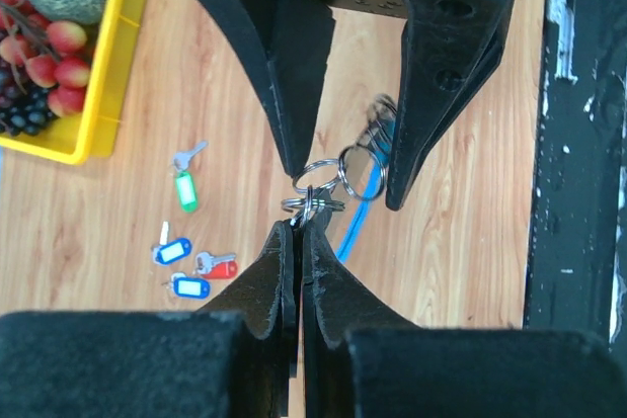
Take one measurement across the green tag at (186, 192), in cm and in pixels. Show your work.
Physical size ~ 4.9 cm
Edge pixels: (182, 171), (190, 212)
Size in pixels = sqrt((190 - 182)**2 + (212 - 171)**2) = 42 px
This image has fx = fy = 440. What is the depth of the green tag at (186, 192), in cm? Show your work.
Depth = focal length * physical size / size in pixels = 440 * 4.9 / 42 = 51.3 cm
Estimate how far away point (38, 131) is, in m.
0.584
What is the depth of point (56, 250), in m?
0.591
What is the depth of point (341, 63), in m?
0.464
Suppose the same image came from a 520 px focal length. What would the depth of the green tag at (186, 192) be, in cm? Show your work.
Depth = focal length * physical size / size in pixels = 520 * 4.9 / 42 = 60.7 cm
